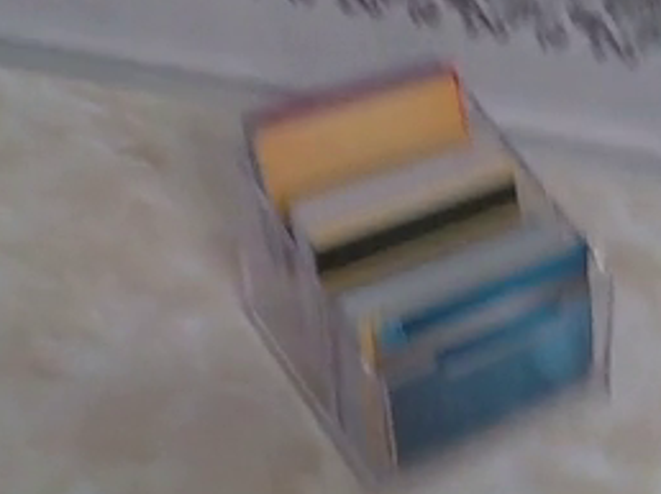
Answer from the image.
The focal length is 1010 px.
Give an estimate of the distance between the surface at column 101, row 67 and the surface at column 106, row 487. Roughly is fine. 24 cm
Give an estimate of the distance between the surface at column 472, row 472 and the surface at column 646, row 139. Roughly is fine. 22 cm
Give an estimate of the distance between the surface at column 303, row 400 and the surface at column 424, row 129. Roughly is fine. 11 cm
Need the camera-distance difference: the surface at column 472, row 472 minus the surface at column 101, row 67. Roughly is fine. -14 cm
